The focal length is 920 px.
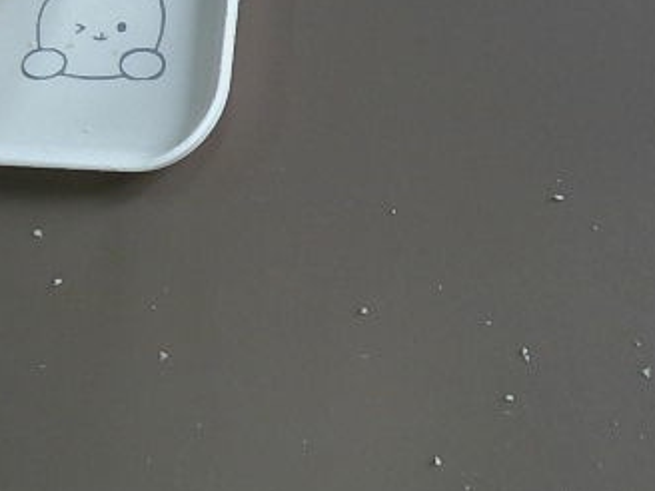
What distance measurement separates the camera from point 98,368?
0.333 meters

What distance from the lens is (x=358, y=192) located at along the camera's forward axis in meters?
0.315

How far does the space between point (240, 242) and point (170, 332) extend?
0.041 metres

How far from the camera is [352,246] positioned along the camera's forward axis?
0.314 metres

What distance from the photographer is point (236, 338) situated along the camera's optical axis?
1.053 feet

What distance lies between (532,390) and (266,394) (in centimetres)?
8.9

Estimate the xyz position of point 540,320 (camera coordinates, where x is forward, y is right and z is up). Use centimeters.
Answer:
(29.5, 6.8, -2.4)

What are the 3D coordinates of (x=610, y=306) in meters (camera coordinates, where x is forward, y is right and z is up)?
(0.290, 0.088, -0.019)

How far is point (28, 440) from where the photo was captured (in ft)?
1.107

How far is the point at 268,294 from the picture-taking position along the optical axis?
320mm

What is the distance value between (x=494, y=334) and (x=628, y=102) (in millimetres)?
85

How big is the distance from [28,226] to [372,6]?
0.151 m

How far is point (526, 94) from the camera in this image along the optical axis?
0.304 m

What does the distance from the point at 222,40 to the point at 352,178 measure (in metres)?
0.067

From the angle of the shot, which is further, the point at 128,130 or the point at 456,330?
the point at 128,130

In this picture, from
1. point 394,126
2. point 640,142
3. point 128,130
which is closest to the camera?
point 640,142

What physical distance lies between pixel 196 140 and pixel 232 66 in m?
0.032

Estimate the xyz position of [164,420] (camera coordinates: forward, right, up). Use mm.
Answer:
(324, -58, -62)

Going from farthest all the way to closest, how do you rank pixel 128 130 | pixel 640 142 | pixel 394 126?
pixel 128 130 → pixel 394 126 → pixel 640 142

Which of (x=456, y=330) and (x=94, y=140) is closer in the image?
(x=456, y=330)

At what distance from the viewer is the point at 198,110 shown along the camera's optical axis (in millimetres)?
329

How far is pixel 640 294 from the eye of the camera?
0.288m

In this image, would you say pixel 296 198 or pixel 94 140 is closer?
pixel 296 198
